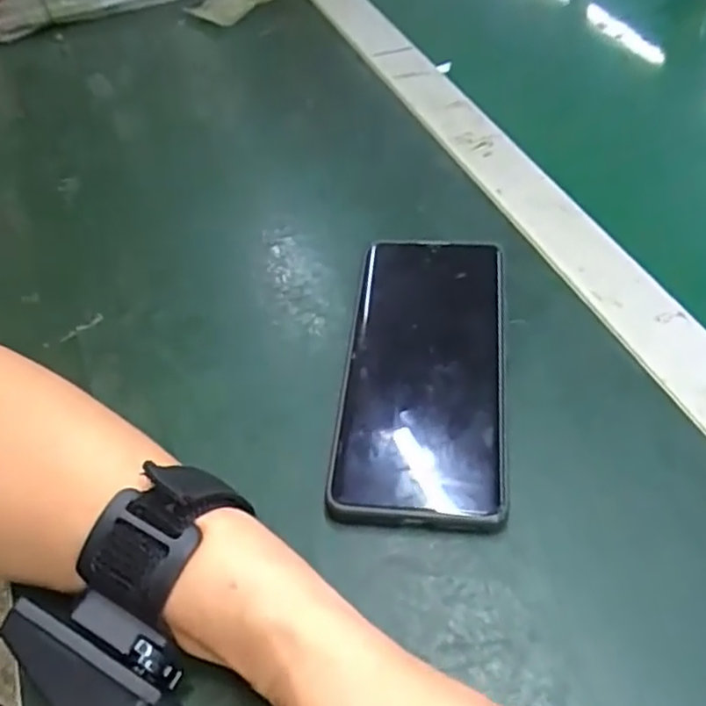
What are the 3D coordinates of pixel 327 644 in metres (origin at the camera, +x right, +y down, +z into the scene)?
(-0.008, 0.085, 0.201)

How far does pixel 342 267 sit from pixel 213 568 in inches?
8.17

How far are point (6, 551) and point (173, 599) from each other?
78 millimetres

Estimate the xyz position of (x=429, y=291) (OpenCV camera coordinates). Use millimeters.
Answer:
(40, -32, 356)

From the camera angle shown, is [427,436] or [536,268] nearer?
[427,436]

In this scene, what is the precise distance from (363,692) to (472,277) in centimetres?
22.6

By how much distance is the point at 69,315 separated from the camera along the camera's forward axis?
383mm

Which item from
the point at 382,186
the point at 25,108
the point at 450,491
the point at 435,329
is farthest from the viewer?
the point at 25,108

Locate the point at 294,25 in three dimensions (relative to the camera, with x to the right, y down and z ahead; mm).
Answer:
(-48, -270, 571)

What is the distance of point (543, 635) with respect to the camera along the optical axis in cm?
26.2

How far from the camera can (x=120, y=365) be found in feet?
1.180

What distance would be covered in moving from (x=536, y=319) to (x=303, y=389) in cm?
12.3

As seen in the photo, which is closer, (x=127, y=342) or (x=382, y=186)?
(x=127, y=342)

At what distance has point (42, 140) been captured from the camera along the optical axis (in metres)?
0.484

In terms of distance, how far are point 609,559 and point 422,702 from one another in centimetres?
12.5

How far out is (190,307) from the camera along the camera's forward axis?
0.380 metres

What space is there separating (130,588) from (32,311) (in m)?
0.219

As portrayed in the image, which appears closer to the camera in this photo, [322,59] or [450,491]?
[450,491]

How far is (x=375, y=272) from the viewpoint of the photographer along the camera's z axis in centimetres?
36.9

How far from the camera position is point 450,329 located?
1.117 feet

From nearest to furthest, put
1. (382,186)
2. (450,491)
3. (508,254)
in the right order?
(450,491) < (508,254) < (382,186)

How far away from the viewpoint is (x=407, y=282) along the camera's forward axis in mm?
364

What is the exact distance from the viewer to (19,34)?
1.949 ft
